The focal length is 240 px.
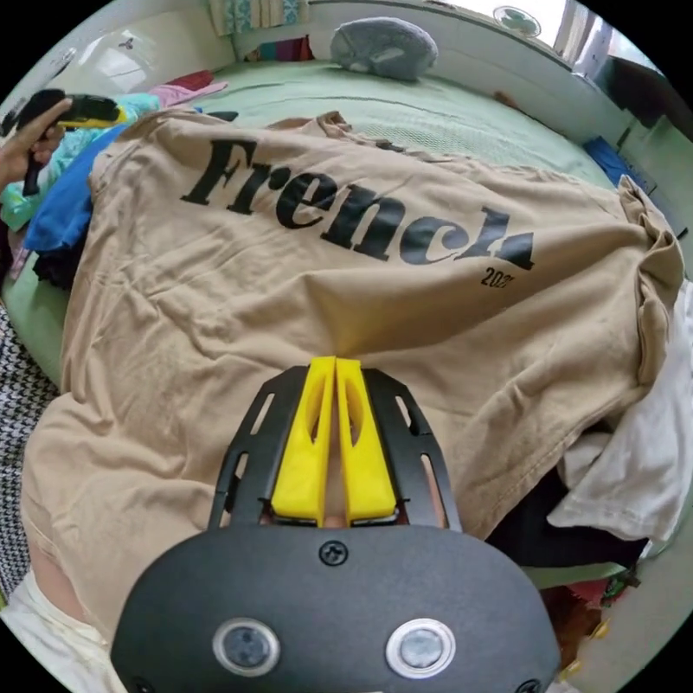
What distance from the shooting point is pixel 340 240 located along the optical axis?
0.719ft

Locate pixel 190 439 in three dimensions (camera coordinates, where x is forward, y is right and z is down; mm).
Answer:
(158, -124, 72)

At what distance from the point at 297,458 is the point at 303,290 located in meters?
0.15

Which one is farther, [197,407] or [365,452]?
[197,407]

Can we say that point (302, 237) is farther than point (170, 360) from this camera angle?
Yes

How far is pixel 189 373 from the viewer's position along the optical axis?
0.17 m

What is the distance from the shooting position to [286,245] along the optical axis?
0.22 metres

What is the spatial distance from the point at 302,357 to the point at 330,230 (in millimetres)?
131

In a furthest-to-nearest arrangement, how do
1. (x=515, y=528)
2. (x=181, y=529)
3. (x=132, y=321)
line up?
1. (x=132, y=321)
2. (x=181, y=529)
3. (x=515, y=528)

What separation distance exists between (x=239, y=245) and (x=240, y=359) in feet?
0.40

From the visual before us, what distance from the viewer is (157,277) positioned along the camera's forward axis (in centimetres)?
20.7

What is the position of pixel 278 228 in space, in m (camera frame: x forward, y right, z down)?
(0.227, -0.069, -0.121)

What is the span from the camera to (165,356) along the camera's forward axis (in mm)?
180

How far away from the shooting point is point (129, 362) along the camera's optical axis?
0.18 meters

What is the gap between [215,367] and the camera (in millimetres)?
176

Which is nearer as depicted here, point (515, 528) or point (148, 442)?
point (515, 528)

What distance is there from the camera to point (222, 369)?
0.18m

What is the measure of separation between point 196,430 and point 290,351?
98 mm

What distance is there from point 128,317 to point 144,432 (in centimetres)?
12.3

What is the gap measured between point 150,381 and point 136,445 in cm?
6.4

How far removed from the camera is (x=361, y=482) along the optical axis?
0.207ft

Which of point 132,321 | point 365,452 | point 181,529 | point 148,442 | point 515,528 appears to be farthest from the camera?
point 132,321

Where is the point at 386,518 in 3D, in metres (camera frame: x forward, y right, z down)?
(0.055, 0.011, 0.047)
